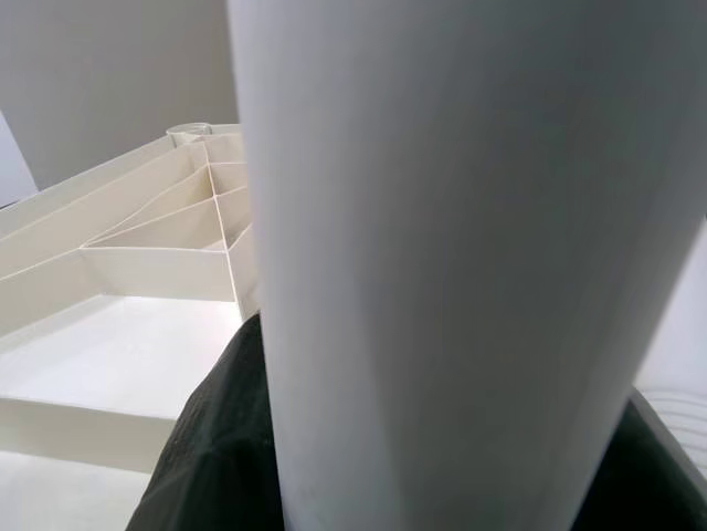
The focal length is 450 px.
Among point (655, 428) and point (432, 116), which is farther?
point (655, 428)

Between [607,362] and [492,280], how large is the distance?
2.9 centimetres

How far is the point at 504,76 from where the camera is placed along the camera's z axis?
0.04 m

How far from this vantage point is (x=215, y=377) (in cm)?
6.7

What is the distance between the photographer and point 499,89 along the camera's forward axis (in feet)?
0.14

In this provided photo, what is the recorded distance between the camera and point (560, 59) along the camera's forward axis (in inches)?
1.68

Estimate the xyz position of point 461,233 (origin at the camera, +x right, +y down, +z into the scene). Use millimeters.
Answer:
(12, -3, 49)

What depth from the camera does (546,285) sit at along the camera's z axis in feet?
0.17

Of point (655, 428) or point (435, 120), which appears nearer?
point (435, 120)

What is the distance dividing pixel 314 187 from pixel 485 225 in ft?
0.06

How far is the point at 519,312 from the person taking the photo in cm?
5.4

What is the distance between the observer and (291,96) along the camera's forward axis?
49 millimetres

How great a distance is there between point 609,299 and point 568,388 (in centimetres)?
1.4

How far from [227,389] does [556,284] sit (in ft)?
0.15

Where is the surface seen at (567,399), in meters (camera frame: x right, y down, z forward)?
(0.029, 0.020, 0.061)

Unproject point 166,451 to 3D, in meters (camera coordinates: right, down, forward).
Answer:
(-0.026, 0.027, 0.062)

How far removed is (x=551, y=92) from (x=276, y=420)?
0.168 feet

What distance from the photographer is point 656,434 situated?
0.07 metres

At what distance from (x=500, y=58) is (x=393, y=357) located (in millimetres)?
35

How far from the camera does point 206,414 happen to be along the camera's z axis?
6.1 centimetres
